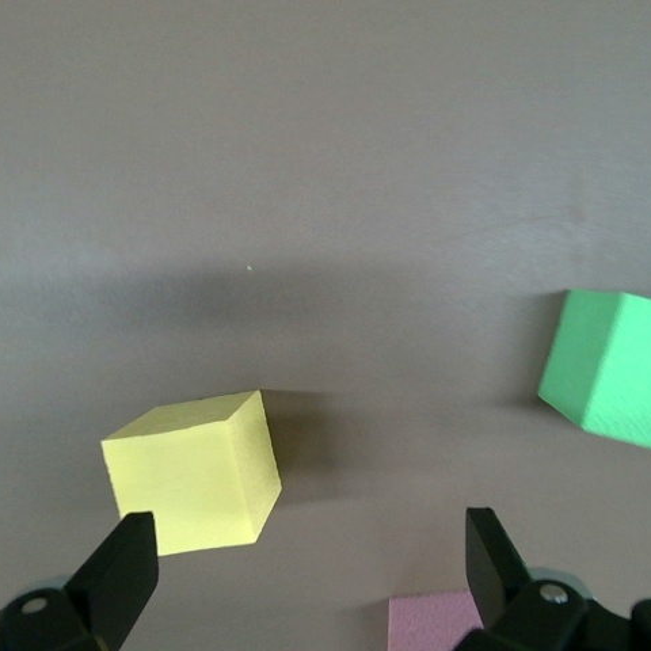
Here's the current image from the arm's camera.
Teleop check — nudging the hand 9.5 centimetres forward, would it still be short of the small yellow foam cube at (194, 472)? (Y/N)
N

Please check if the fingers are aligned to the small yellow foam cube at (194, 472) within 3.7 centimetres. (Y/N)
N

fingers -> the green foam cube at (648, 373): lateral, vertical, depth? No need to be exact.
14 centimetres to the right, 3 centimetres up and 6 centimetres forward in the gripper frame.

